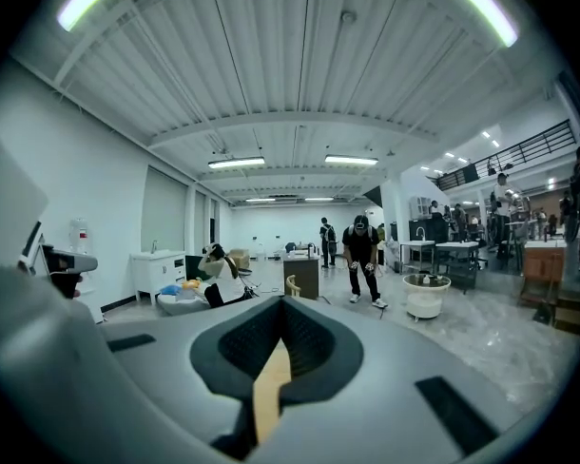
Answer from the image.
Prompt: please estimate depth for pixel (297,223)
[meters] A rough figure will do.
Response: Depth: 4.95 m.

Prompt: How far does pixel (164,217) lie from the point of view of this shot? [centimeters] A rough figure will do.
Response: 273 cm from the camera.

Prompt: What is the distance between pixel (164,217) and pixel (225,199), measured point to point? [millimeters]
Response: Looks like 2323 mm.

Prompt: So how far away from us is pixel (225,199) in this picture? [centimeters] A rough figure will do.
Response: 478 cm, roughly.

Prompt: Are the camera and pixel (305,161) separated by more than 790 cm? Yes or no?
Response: No.

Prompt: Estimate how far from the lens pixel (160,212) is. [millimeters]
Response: Around 2586 mm.

